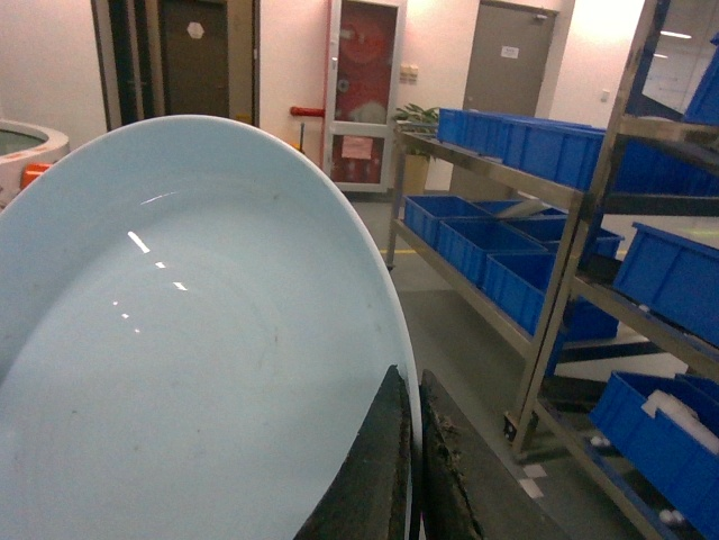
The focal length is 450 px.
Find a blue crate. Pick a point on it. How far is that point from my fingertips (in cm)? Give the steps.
Where the fingertips would meet: pixel (405, 381), depth ≈ 10.1 cm
Blue crate: pixel (667, 272), depth ≈ 103.6 cm
Forward = object depth − fingertip depth = 103.6 − 10.1 = 93.5 cm
Right of the fingertips ≈ 69.2 cm
Down from the fingertips ≈ -3.8 cm
Distance = √(forward² + right² + down²) = √(93.5² + 69.2² + (-3.8)²) = 116.4 cm
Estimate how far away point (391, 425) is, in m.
0.077
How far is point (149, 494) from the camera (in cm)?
12.2
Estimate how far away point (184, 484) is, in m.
0.120
